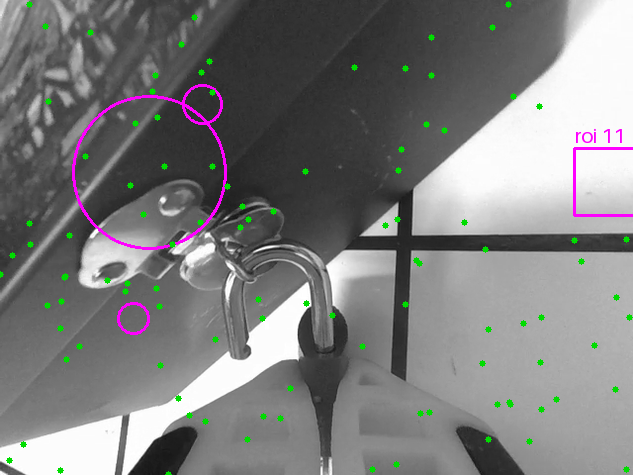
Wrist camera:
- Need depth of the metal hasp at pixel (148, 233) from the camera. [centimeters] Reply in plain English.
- Roughly 5.5cm.
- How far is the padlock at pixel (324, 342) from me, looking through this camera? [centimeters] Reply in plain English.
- 7.7cm or so.
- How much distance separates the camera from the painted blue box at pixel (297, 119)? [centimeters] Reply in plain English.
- About 5.9cm.
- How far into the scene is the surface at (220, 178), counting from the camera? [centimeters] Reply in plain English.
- Somewhere near 5.6cm.
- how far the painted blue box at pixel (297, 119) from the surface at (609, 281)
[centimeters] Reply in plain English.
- ~7.3cm
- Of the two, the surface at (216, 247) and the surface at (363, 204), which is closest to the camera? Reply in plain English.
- The surface at (216, 247).
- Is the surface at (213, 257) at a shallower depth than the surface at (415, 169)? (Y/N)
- Y
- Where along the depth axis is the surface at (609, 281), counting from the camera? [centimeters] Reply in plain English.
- 8.1cm or so.
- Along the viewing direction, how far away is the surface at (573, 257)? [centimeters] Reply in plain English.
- I'd say 8.5cm.
